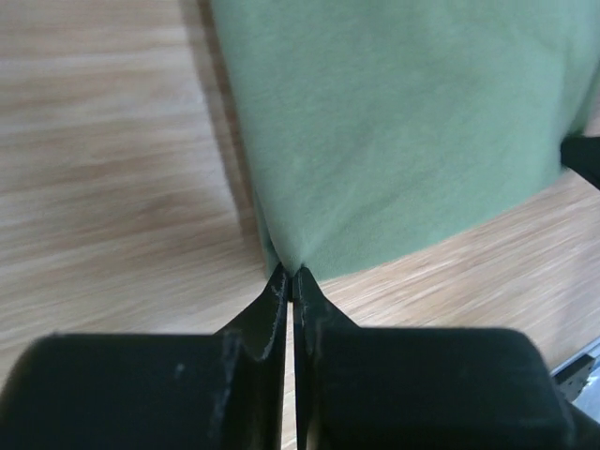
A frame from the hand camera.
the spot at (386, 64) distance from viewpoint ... 14.1 cm
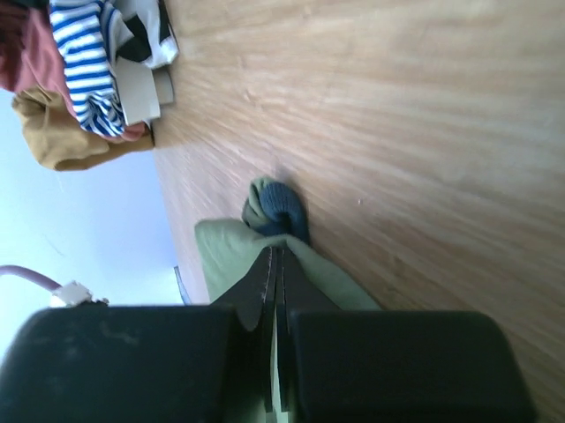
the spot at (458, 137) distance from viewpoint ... 7.6 cm
